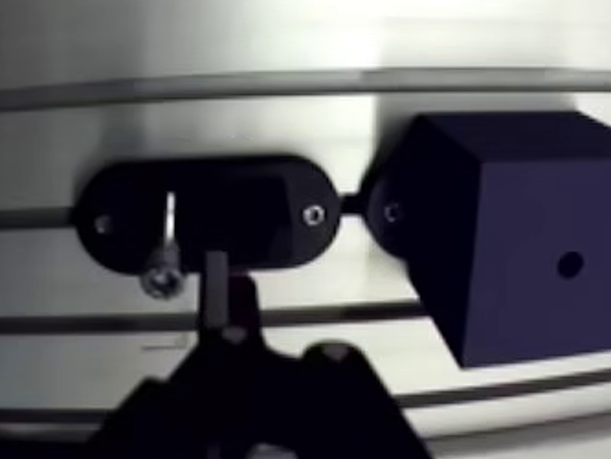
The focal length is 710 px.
Quick one: depth of the spot at pixel (184, 316) (millimeters)?
Answer:
From where the picture was taken, the spot at pixel (184, 316) is about 302 mm away.
Is it the case that the spot at pixel (512, 250) lies farther from the camera than the spot at pixel (371, 166)? Answer yes or no.
Answer:
No.
depth from camera for the spot at pixel (111, 30)
Give it in millimeters.
Answer:
The scene depth at the spot at pixel (111, 30) is 249 mm.
What's the camera's distance to the spot at pixel (156, 67) (millimeters)?
Answer:
The distance between the lens and the spot at pixel (156, 67) is 256 mm.
